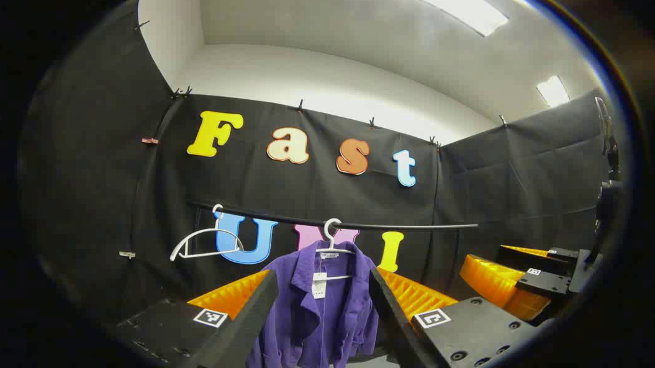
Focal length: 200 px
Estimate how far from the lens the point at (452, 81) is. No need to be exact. around 183 cm
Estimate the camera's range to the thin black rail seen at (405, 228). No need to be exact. around 47 cm
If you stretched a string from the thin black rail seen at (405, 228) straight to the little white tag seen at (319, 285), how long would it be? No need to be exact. around 28 cm
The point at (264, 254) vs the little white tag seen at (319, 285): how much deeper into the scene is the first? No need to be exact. around 41 cm
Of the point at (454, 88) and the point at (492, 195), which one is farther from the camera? the point at (454, 88)
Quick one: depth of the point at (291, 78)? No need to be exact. around 178 cm
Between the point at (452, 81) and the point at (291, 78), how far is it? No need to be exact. around 200 cm
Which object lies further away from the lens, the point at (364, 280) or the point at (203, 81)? the point at (203, 81)
